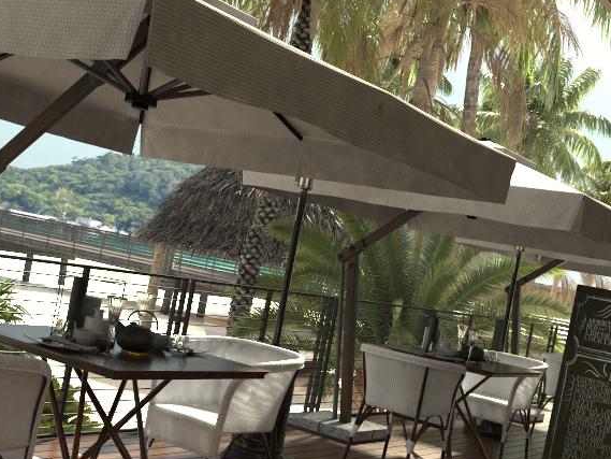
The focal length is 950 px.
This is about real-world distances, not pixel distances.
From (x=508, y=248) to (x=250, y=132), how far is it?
172 inches

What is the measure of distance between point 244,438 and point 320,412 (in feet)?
6.84

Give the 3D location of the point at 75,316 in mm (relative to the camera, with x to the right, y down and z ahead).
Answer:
(-964, 366, 3998)

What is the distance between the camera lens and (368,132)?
128 inches

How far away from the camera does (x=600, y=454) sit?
498cm

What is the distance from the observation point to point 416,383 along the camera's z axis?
5.87 m

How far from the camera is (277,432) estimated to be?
5425 mm

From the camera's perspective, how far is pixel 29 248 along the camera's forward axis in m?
46.8

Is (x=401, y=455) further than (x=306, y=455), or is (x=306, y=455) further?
(x=401, y=455)

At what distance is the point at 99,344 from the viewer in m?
3.72

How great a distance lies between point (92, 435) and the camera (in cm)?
557

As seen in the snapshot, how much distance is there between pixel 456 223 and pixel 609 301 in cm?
299

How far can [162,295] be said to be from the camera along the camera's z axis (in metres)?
54.5

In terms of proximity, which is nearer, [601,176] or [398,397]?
[398,397]

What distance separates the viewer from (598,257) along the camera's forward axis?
745cm

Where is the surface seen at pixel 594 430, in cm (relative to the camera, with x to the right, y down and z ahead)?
(154, 107, 503)

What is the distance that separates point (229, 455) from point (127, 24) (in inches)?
138

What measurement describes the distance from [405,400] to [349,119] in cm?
313

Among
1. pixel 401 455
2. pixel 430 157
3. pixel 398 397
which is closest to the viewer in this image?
pixel 430 157

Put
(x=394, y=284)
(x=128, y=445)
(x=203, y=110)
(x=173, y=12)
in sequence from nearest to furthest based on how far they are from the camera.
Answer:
(x=173, y=12) → (x=203, y=110) → (x=128, y=445) → (x=394, y=284)

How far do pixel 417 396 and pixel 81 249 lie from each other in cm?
3722

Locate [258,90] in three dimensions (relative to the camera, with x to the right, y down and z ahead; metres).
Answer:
(-0.13, -0.40, 2.74)
